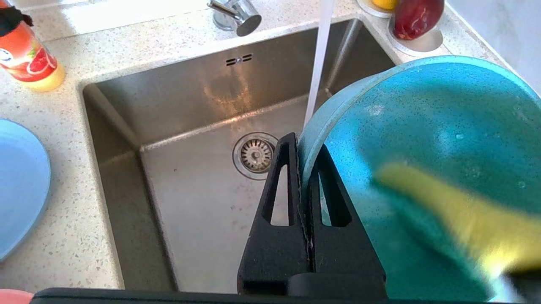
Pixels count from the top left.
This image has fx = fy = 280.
(1) how far away is the point at x=101, y=194 from the camera in this shot
Give it in m. Return JSON.
Solution: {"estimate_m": 0.333}
(2) In this picture, how far from the camera is the point at x=27, y=119 (m)? Return JSON.
Solution: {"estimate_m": 0.364}
(3) What's the range from the camera to the point at x=76, y=128 (m)? Return JSON.
Solution: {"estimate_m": 0.367}
(4) camera to the point at x=424, y=267 distance pls
Give it in m. Return JSON.
Solution: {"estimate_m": 0.150}
(5) what's the real distance the point at x=424, y=267 to the point at x=111, y=199
Give it in m. Return JSON.
Solution: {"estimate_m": 0.355}
